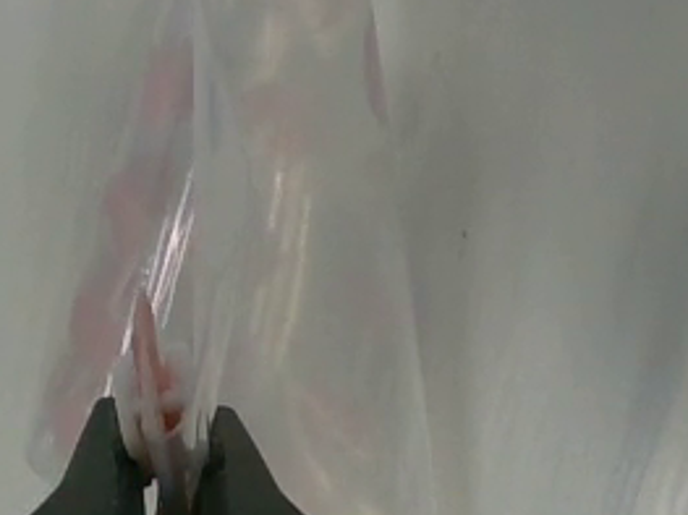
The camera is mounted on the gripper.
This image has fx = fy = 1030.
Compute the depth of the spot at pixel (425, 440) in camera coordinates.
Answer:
12.6 inches
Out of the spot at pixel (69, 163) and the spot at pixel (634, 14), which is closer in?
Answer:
the spot at pixel (634, 14)
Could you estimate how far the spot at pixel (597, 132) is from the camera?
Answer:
11.7 inches
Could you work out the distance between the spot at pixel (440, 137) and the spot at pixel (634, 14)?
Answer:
2.4 inches
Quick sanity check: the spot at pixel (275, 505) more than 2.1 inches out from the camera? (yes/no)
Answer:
yes
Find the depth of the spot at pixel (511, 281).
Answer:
12.1 inches
